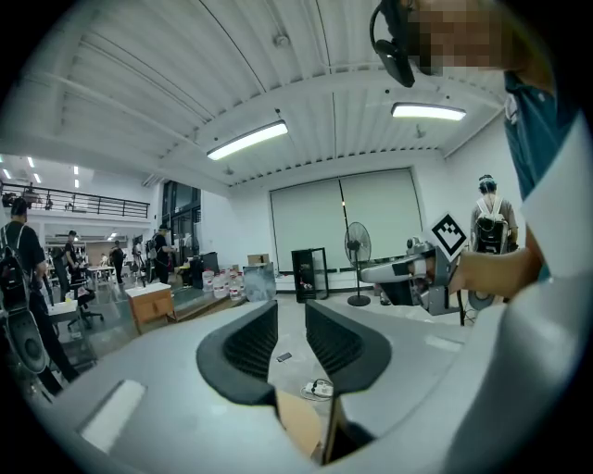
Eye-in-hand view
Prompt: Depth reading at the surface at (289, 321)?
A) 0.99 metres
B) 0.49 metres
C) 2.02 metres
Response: C

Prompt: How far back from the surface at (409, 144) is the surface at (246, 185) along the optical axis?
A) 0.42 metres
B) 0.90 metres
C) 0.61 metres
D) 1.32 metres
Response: D

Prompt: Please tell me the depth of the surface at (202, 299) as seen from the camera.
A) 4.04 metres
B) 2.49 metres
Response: B

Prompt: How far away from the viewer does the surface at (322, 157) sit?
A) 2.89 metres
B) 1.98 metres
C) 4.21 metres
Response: A

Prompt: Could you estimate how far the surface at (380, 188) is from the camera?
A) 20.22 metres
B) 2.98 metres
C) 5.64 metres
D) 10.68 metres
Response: B

